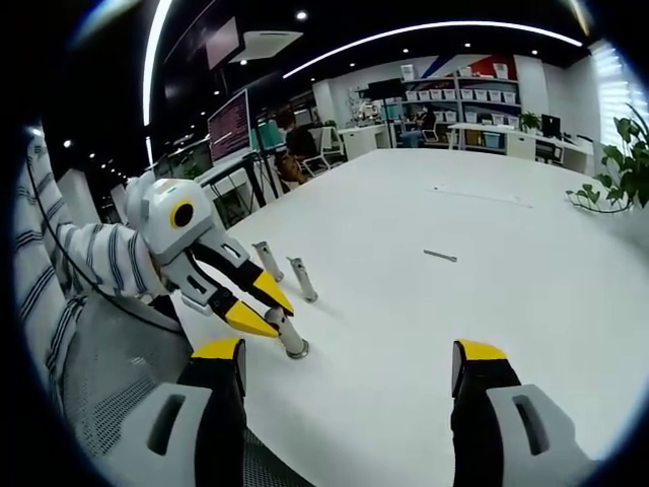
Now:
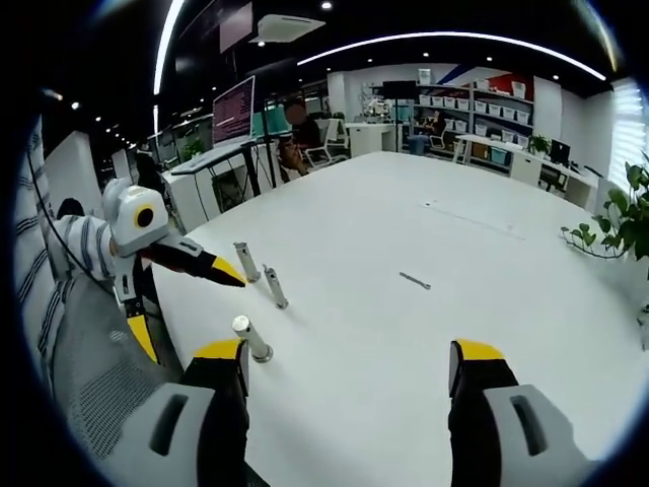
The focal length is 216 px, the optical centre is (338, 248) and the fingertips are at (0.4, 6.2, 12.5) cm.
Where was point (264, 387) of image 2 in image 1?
[302, 384]
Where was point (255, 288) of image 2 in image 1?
[281, 286]
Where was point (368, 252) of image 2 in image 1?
[388, 236]
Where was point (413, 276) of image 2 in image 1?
[437, 252]
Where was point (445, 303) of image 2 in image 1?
[470, 276]
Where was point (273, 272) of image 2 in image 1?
[300, 262]
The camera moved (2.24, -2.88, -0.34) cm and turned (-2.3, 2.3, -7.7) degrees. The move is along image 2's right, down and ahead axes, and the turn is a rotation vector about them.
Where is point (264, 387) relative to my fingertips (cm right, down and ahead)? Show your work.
Match in image 1: (302, 384)
Lens distortion: too large to triangulate
Depth ≈ 18.5 cm
Right of the camera ≈ -8.0 cm
Down from the camera ≈ 14.8 cm
Offset = (right, down, depth) - fingertips = (-8.0, 14.8, 18.5) - (0.4, 6.2, 12.5) = (-8.4, 8.6, 6.0) cm
Would closing now pinch that exact spot? no
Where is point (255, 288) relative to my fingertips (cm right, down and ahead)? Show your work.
Match in image 1: (281, 286)
Lens distortion: too large to triangulate
Depth ≈ 31.2 cm
Right of the camera ≈ -13.0 cm
Down from the camera ≈ 6.2 cm
Offset = (right, down, depth) - fingertips = (-13.0, 6.2, 31.2) - (0.4, 6.2, 12.5) = (-13.4, 0.0, 18.7) cm
Would closing now pinch that exact spot? no
